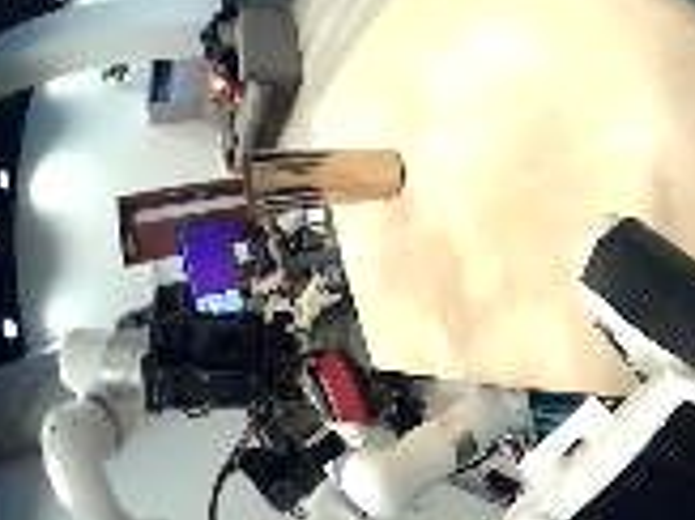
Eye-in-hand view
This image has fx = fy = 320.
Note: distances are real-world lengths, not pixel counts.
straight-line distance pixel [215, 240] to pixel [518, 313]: 1990 millimeters
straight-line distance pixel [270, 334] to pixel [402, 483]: 280 millimeters
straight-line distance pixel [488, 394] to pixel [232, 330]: 444 millimeters
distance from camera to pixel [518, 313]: 424 millimeters
